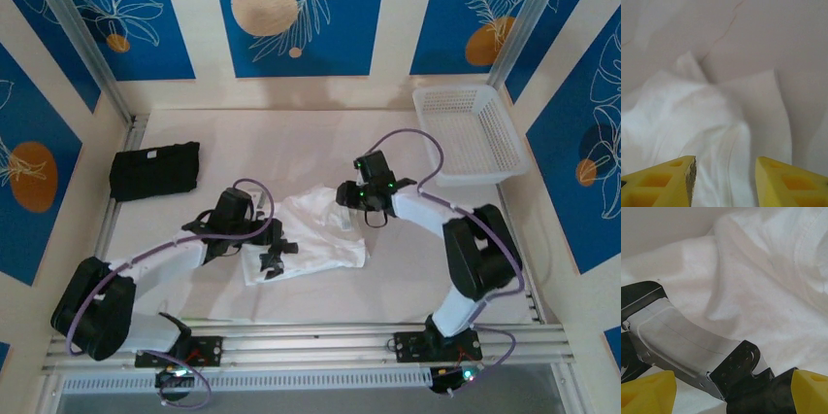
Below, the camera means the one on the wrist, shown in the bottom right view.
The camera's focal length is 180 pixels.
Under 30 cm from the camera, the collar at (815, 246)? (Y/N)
Y
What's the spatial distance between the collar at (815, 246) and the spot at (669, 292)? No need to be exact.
Just about 17 cm.
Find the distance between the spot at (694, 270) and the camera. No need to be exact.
Depth: 17 cm.
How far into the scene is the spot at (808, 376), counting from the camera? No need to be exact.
8 cm or so.
